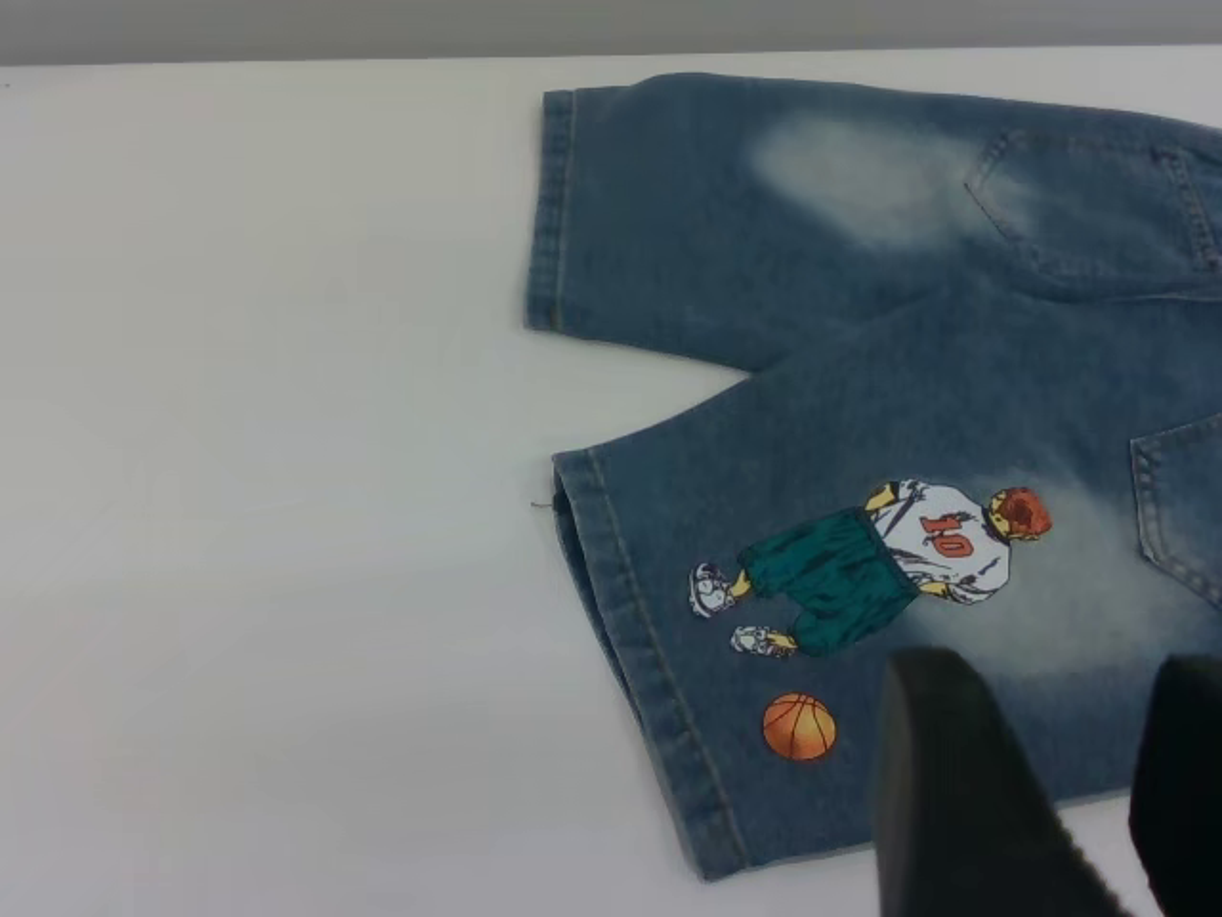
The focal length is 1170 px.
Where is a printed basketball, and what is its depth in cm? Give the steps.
Position in the image: (800, 726)
Edges: (762, 726), (835, 726)
Span in the image = 835 − 762 = 73 px
Real span ≈ 2.8 cm
Distance from the camera = focal length × real span ÷ span in the image = 1170 × 2.8 ÷ 73 = 44.9 cm
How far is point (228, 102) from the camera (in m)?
0.639
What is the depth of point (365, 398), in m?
0.532
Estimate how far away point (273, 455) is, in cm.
51.0
